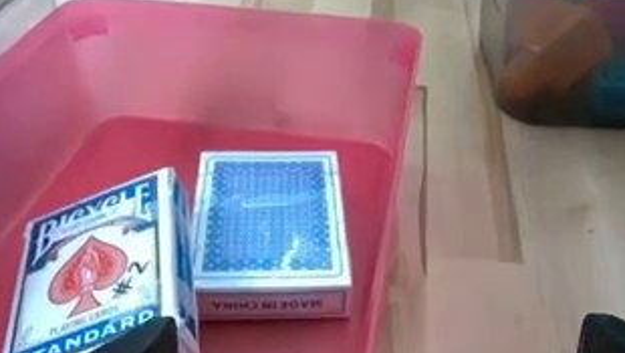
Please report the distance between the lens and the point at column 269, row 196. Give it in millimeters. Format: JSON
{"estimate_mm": 292}
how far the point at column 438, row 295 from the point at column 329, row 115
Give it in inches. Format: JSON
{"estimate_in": 5.0}
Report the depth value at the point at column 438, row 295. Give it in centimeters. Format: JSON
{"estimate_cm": 27.2}
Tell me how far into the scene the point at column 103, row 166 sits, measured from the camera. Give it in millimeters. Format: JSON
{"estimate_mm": 343}
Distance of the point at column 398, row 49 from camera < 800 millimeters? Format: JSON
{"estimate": true}
